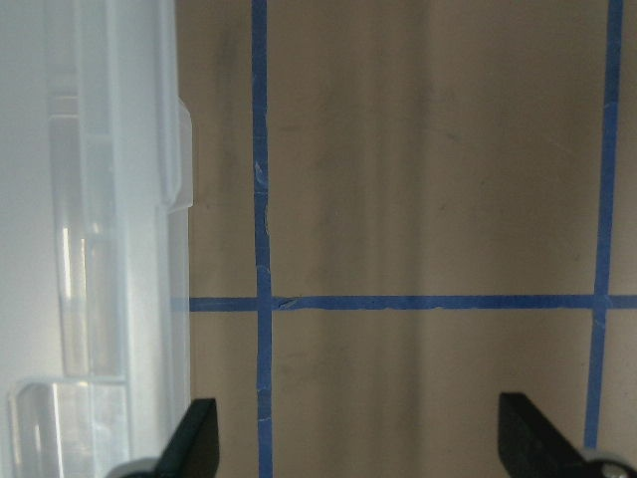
> Depth estimate for the point at (x=587, y=414), please. I need it in inches. Tell me briefly.
13.2 inches or so.
> Compute the depth of the point at (x=187, y=433) in camera coordinates. I need it in inches. Tell me briefly.
Looks like 4.8 inches.
> From where this photo was taken, how far away is the point at (x=591, y=245)? I need it in inches. Answer in a sentence.
The camera is 12.7 inches from the point at (x=591, y=245).
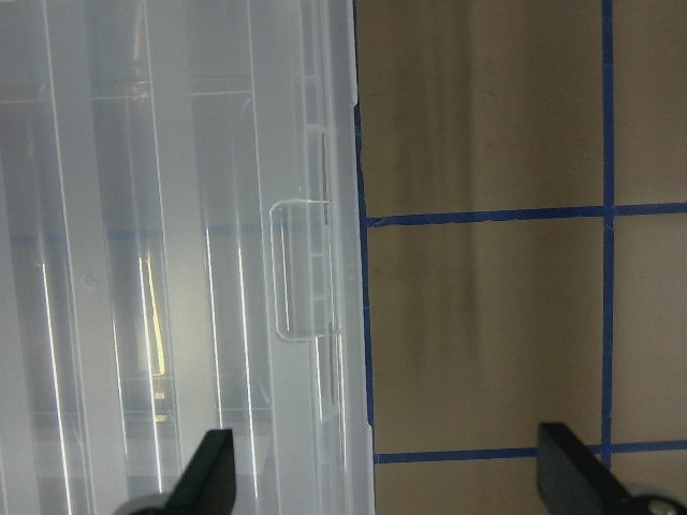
> Depth estimate for the point at (x=83, y=403), please. I need it in inches. Tell me briefly.
18.5 inches or so.
> Compute the depth of the point at (x=498, y=397) in camera coordinates. I need it in inches. Tell me briefly.
Looks like 19.5 inches.
> From where this photo was taken, how far away is the point at (x=666, y=132)? I need it in inches. Answer in a sentence.
The camera is 18.4 inches from the point at (x=666, y=132).
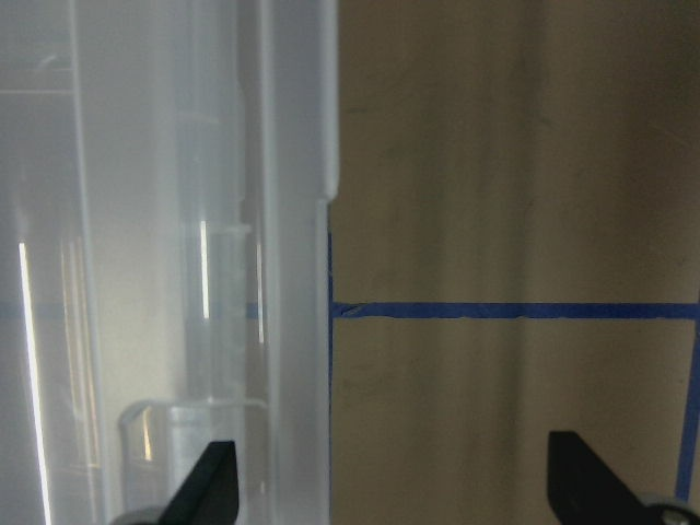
> Depth estimate for the point at (x=590, y=492), please. I need it in inches. Tell me briefly.
4.7 inches or so.
> Compute the depth of the point at (x=493, y=219) in camera coordinates. I need it in inches. Tell me briefly.
Looks like 12.0 inches.
> From where this photo was taken, how far away is the point at (x=662, y=42)? I need it in inches. Answer in a sentence.
The camera is 11.4 inches from the point at (x=662, y=42).
